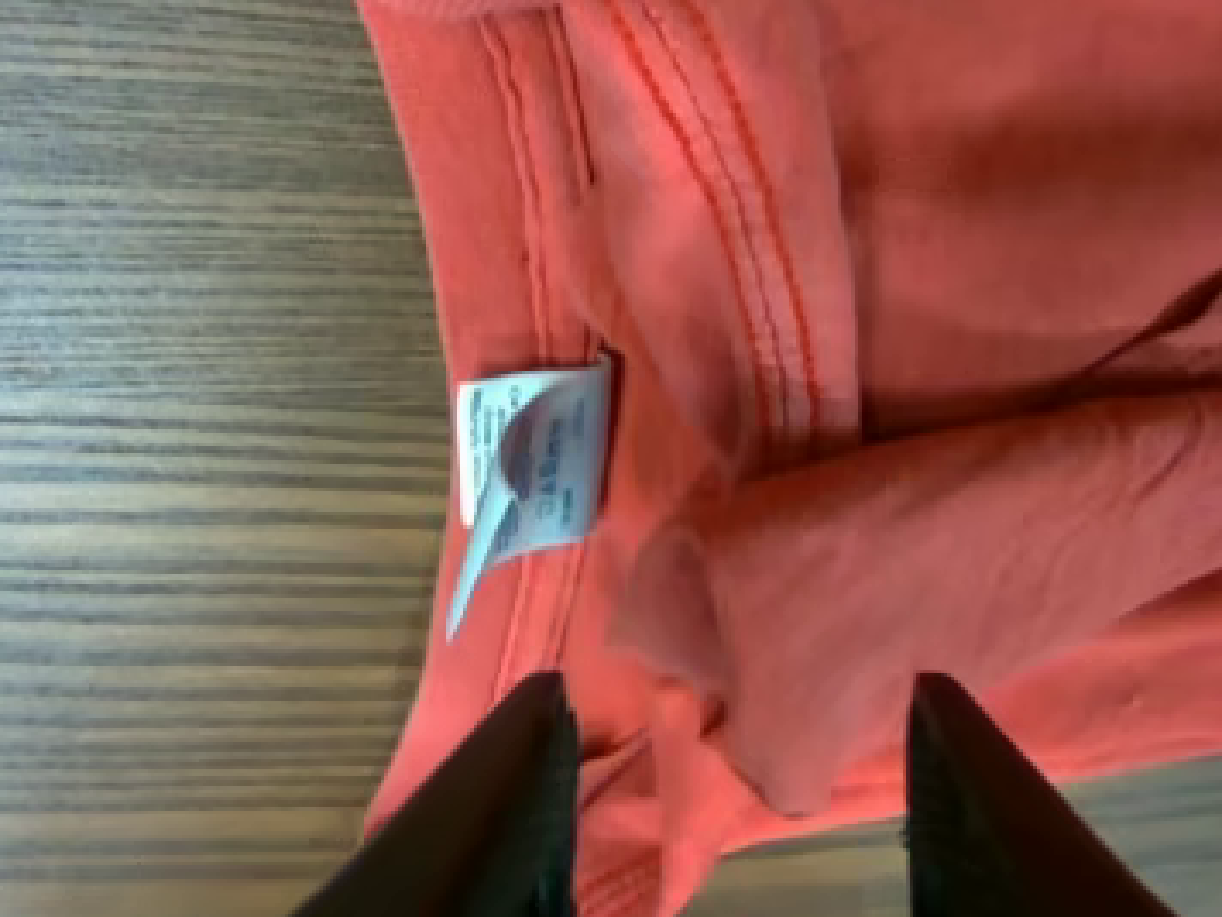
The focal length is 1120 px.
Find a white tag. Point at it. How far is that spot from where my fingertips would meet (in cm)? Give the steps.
Where the fingertips would meet: at (738, 727), depth ≈ 9.5 cm
White tag: at (530, 420), depth ≈ 17.2 cm
Forward = object depth − fingertip depth = 17.2 − 9.5 = 7.7 cm
Right of the fingertips ≈ -3.3 cm
Down from the fingertips ≈ -2.0 cm
Straight-line distance = √(forward² + right² + down²) = √(7.7² + (-3.3)² + (-2.0)²) = 8.6 cm
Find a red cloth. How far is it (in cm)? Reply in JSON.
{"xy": [1203, 273], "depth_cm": 19.3}
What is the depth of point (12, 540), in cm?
17.0
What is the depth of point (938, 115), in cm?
17.0
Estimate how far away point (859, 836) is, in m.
0.264
